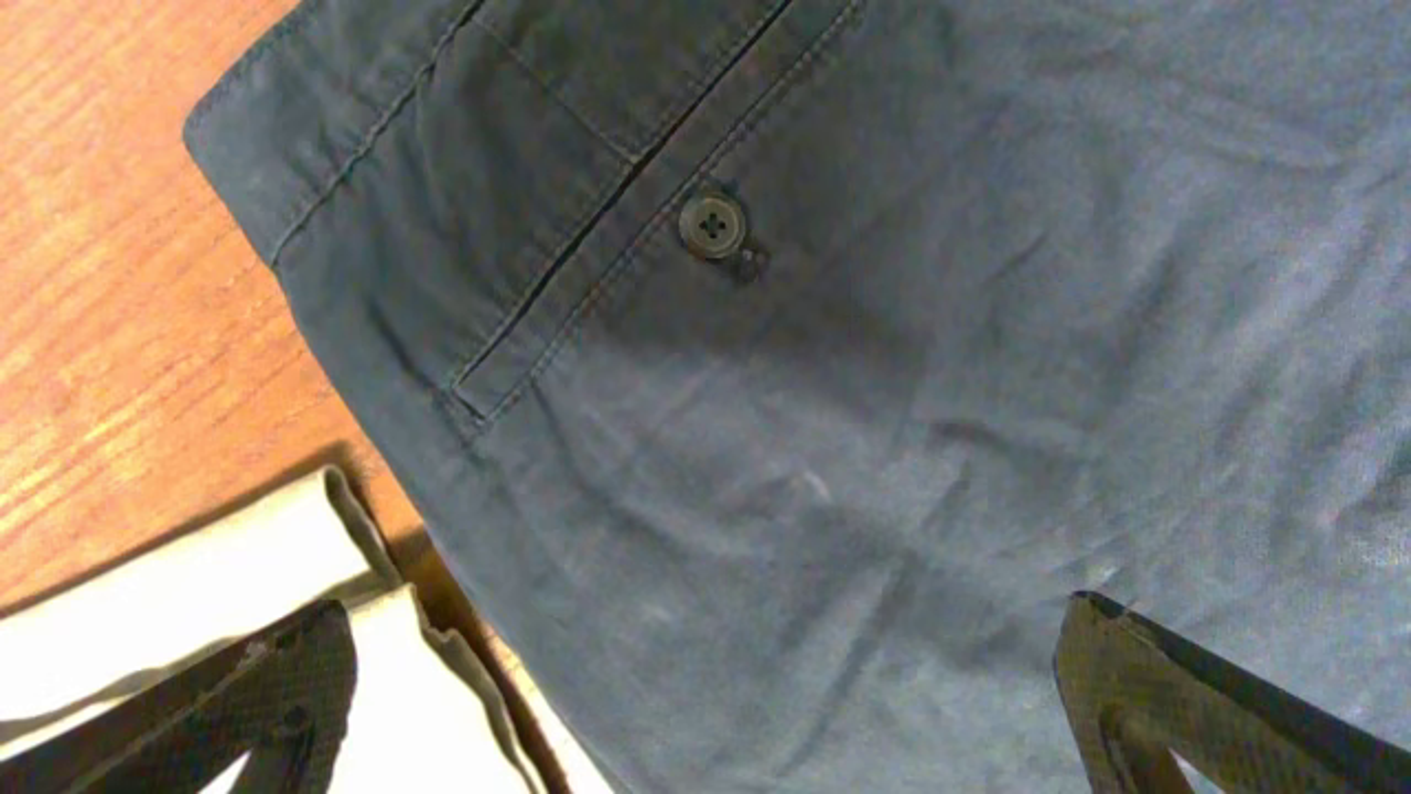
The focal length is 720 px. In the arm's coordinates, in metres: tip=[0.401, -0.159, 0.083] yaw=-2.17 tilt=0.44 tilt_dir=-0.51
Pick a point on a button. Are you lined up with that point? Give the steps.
Button: pixel (713, 212)
Where the gripper would land: (713, 547)
Error right in the picture: about -0.001 m
Error up in the picture: about 0.077 m
Picture right, in the arm's axes = (cos(yaw), sin(yaw)) = (cos(-2.17), sin(-2.17)) = (-0.564, -0.826)
Picture up, in the arm's axes = (-sin(yaw), cos(yaw)) = (0.826, -0.564)
Move = error right * picture right + error up * picture up = -0.001 * (-0.564, -0.826) + 0.077 * (0.826, -0.564) = (0.064, -0.043) m
Goal = tip + move = (0.401, -0.159) + (0.064, -0.043) = (0.465, -0.202) m
Distance to move = sqrt(0.064^2 + (-0.043)^2) = 0.077 m
Lined up (within 0.02 m)? 0.077 >= 0.02, so no
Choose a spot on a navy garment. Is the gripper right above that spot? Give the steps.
Navy garment: pixel (781, 475)
Where the gripper would land: (713, 547)
Error right in the picture: about 0.015 m
Error up in the picture: about 0.017 m
Picture right, in the arm's axes = (cos(yaw), sin(yaw)) = (cos(-2.17), sin(-2.17)) = (-0.564, -0.826)
Picture up, in the arm's axes = (-sin(yaw), cos(yaw)) = (0.826, -0.564)
Move = error right * picture right + error up * picture up = 0.015 * (-0.564, -0.826) + 0.017 * (0.826, -0.564) = (0.006, -0.022) m
Goal = tip + move = (0.401, -0.159) + (0.006, -0.022) = (0.407, -0.181) m
Distance to move = sqrt(0.006^2 + (-0.022)^2) = 0.023 m
Lined up (within 0.02 m)? 0.023 >= 0.02, so no
